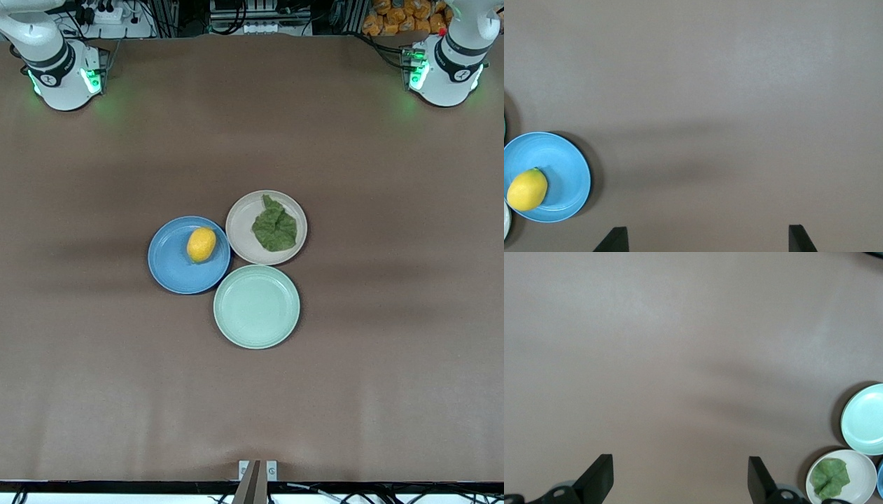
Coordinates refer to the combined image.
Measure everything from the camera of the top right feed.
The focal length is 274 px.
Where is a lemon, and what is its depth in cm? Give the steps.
Position in the image: (528, 189)
Endpoints: (515, 178), (540, 203)
Size in pixels = √((540 - 515)² + (203 - 178)²) = 35 px
True size ≈ 7.1 cm
Distance from the camera = focal length × true size / size in pixels = 274 × 7.1 / 35 = 55.6 cm
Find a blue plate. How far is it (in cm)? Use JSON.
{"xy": [568, 170], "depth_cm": 58.5}
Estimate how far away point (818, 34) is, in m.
0.544
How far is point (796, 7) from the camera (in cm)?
53.7
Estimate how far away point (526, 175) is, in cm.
55.1
